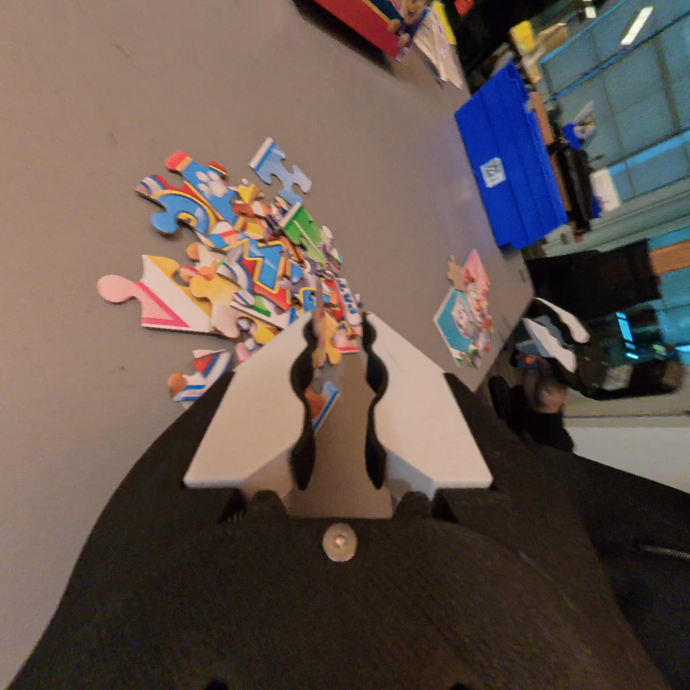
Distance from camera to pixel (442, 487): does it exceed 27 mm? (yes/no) Yes
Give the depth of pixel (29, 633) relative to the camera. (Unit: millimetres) Approx. 87 mm
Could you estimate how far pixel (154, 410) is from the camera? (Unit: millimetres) Approx. 121 mm
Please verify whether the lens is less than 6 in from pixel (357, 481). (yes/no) No
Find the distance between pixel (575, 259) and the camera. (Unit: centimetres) Approx. 204.6 cm
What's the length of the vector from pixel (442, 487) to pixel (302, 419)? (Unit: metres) Approx. 0.038 m
